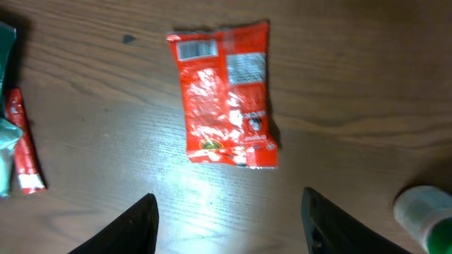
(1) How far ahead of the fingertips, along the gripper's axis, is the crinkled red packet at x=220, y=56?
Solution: The approach depth from the fingertips to the crinkled red packet at x=220, y=56 is about 18.9cm.
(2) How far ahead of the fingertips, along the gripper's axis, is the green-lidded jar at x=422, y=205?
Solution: The approach depth from the fingertips to the green-lidded jar at x=422, y=205 is about 13.8cm.
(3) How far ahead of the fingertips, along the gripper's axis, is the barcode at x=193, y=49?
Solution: The approach depth from the fingertips to the barcode at x=193, y=49 is about 19.3cm.
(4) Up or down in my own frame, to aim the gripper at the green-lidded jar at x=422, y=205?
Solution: To aim directly at the green-lidded jar at x=422, y=205, the end effector must shift, in its own frame, down.
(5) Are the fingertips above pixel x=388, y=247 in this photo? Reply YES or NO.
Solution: YES.
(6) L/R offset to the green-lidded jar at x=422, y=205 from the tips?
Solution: To be in line with the green-lidded jar at x=422, y=205, the fingertips should slide 23.8cm to the right.
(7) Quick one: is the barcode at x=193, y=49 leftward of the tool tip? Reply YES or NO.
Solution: YES.
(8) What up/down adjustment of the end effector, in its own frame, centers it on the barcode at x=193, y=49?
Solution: In gripper coordinates, the vertical correction needed to align with the barcode at x=193, y=49 is 4.3cm up.
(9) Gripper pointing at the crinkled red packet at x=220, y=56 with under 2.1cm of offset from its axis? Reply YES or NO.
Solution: NO.
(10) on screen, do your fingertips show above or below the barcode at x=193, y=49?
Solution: The fingertips appear below the barcode at x=193, y=49 in the image.
